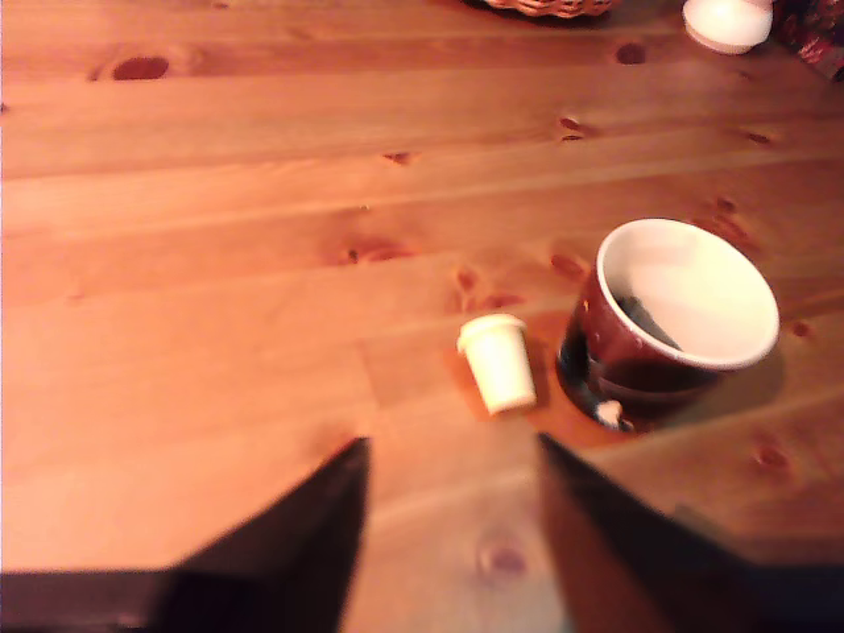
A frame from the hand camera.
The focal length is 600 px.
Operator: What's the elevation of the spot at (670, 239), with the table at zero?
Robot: 0.071 metres
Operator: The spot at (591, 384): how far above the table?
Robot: 0.026 metres
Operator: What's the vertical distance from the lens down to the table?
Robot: 0.267 metres
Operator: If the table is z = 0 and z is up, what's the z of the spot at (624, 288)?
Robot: 0.036 metres
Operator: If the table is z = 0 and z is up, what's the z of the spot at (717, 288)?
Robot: 0.061 metres
